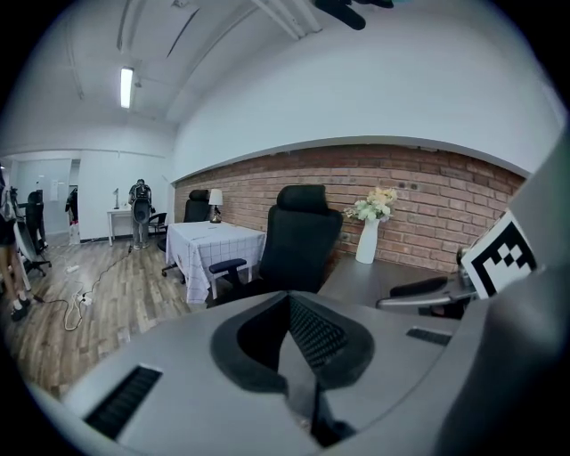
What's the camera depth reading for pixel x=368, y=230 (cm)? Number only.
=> 62.4
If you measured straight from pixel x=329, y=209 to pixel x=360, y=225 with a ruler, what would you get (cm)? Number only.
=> 21.0
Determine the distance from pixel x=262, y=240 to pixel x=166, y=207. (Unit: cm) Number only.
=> 326.7
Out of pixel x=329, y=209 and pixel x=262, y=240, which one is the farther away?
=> pixel x=262, y=240
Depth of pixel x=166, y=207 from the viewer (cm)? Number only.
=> 267.1
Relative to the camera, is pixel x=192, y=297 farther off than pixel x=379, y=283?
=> Yes
